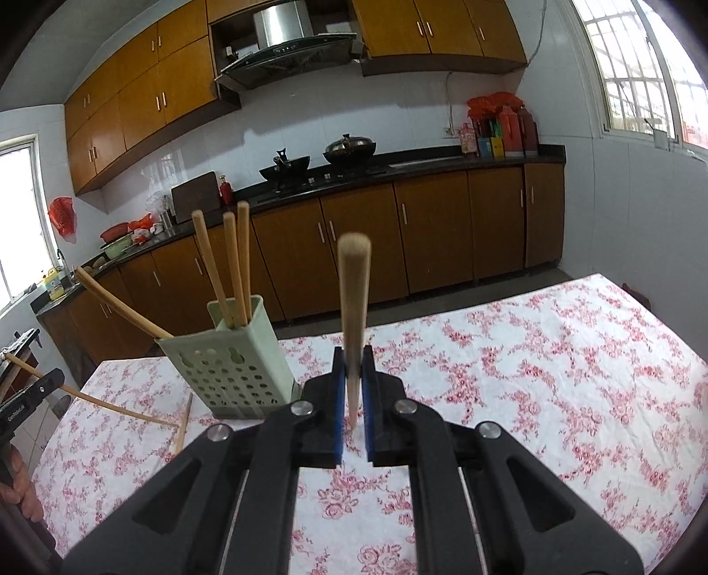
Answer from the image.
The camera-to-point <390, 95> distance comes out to one hundred fifty-four centimetres.
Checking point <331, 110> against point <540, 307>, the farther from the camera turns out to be point <331, 110>.
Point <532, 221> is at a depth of one hundred thirty-nine centimetres.
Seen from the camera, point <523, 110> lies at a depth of one hundred twenty-seven centimetres.
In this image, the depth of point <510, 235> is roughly one hundred forty-four centimetres.
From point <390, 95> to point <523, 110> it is ninety-four centimetres.
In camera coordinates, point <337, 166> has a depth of one hundred fifty-two centimetres.
